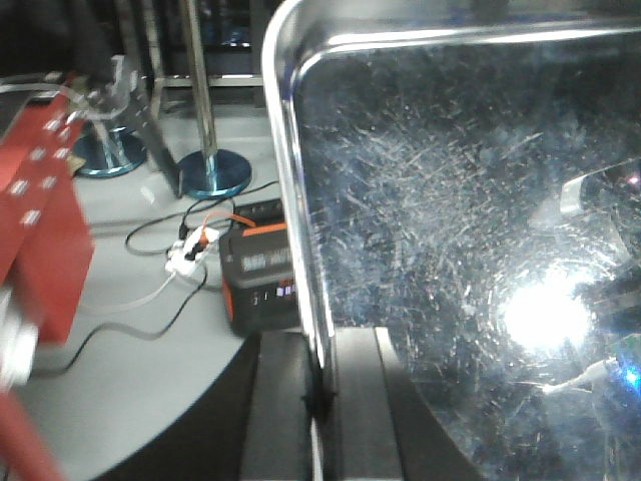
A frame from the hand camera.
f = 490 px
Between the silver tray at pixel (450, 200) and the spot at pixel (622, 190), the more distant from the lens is the spot at pixel (622, 190).
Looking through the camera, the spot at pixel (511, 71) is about 21.5 centimetres away.
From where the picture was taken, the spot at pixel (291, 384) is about 8.9 centimetres away.
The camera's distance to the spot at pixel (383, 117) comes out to 19.1 centimetres.
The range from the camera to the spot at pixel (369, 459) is 7.1 centimetres.
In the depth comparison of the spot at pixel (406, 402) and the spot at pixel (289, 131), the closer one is the spot at pixel (406, 402).
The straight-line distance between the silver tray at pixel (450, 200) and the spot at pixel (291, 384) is 10.1 centimetres.
